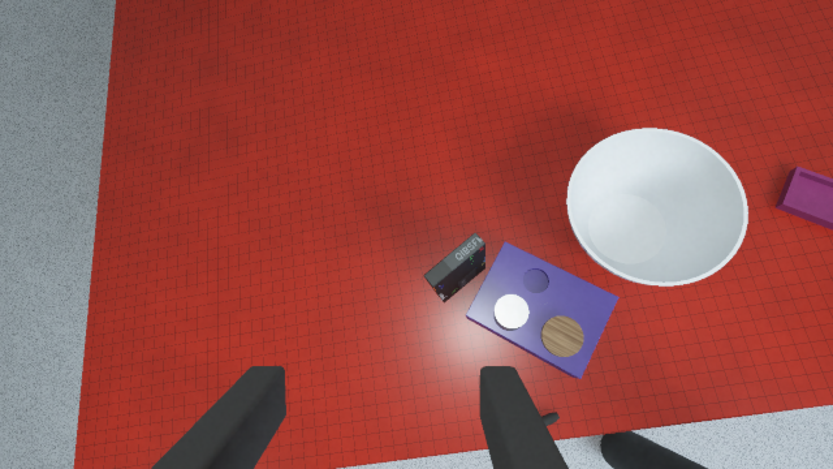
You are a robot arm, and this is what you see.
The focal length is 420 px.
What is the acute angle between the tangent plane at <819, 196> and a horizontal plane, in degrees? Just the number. 0
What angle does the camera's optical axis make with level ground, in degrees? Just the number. 72
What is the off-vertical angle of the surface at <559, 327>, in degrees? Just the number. 90
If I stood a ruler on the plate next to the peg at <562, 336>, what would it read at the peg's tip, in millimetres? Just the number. 9
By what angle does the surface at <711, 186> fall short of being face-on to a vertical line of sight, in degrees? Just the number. 70
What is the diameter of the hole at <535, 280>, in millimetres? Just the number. 26
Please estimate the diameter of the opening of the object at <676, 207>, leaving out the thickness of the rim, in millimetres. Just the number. 148
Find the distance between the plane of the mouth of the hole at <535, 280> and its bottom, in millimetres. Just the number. 7
